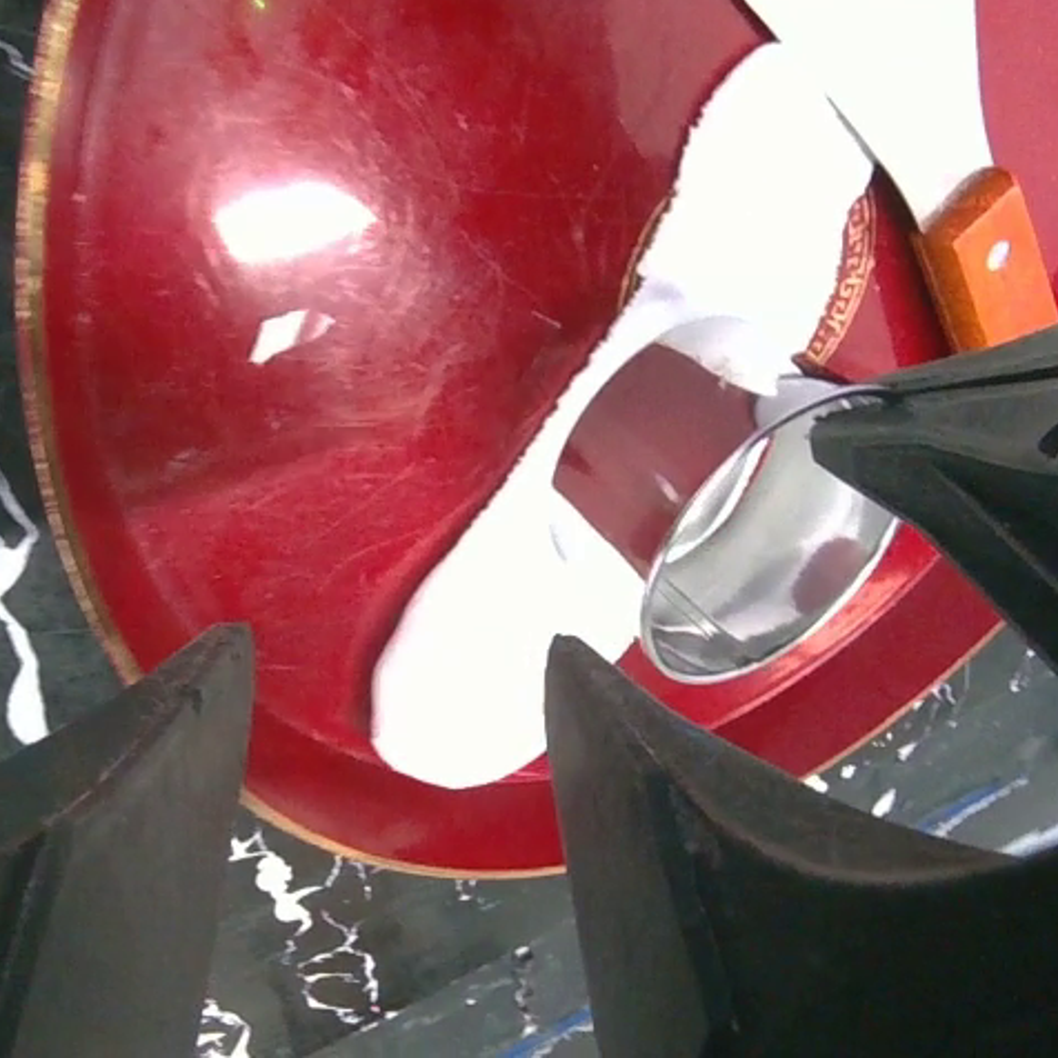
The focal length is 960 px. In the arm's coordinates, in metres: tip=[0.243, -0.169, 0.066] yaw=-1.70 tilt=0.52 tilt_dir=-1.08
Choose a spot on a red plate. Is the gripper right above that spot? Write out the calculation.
Red plate: pixel (263, 490)
Spot straight below the gripper: (287, 498)
Gap right in the image ≈ -0.004 m
Gap up in the image ≈ 0.003 m
Image right, in the arm's axes = (cos(yaw), sin(yaw)) = (cos(-1.70), sin(-1.70)) = (-0.129, -0.992)
Image up, in the arm's axes = (-sin(yaw), cos(yaw)) = (0.992, -0.129)
Move = gap right × image right + gap up × image up = -0.004 × (-0.129, -0.992) + 0.003 × (0.992, -0.129) = (0.003, 0.004) m
Target = tip + move = (0.243, -0.169) + (0.003, 0.004) = (0.246, -0.165) m
Distance to move = √(0.003² + 0.004²) = 0.005 m
Lined up (within 0.02 m)? 0.005 < 0.02, so yes
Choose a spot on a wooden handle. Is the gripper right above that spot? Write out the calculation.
Wooden handle: pixel (976, 245)
Spot straight below the gripper: (287, 498)
Gap right in the image ≈ 0.159 m
Gap up in the image ≈ 0.034 m
Image right, in the arm's axes = (cos(yaw), sin(yaw)) = (cos(-1.70), sin(-1.70)) = (-0.129, -0.992)
Image up, in the arm's axes = (-sin(yaw), cos(yaw)) = (0.992, -0.129)
Move = gap right × image right + gap up × image up = 0.159 × (-0.129, -0.992) + 0.034 × (0.992, -0.129) = (0.013, -0.162) m
Target = tip + move = (0.243, -0.169) + (0.013, -0.162) = (0.256, -0.331) m
Distance to move = √(0.013² + (-0.162)²) = 0.163 m
Lined up (within 0.02 m)? 0.163 ≥ 0.02, so no
